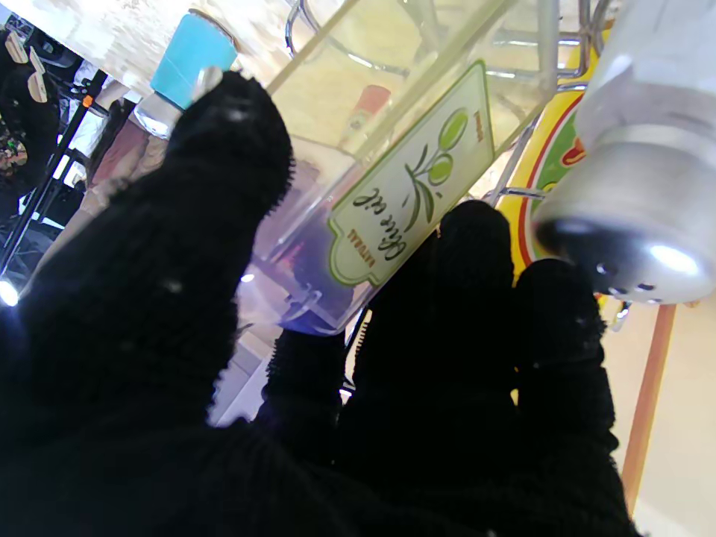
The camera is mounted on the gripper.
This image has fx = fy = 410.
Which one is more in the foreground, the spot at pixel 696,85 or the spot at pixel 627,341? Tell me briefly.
The spot at pixel 696,85 sits closer.

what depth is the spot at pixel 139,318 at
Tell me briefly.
It's about 56 mm away.

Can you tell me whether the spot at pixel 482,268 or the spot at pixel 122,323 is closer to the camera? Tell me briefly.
Going with the spot at pixel 122,323.

